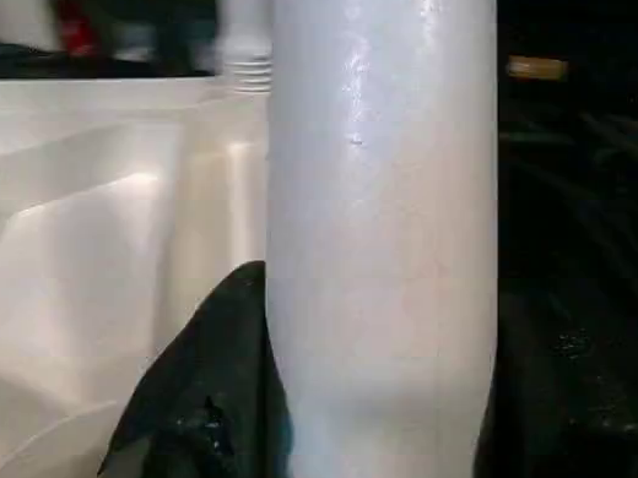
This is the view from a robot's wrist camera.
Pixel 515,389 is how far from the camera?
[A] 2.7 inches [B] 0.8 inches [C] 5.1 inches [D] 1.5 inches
[A] 2.7 inches
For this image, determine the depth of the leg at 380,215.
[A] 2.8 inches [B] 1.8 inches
[A] 2.8 inches
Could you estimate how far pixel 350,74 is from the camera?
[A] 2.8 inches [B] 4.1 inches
[A] 2.8 inches
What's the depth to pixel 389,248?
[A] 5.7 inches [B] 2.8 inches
[B] 2.8 inches
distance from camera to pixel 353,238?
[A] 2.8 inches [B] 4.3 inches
[A] 2.8 inches
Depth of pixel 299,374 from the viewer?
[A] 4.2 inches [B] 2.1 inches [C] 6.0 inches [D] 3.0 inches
[D] 3.0 inches
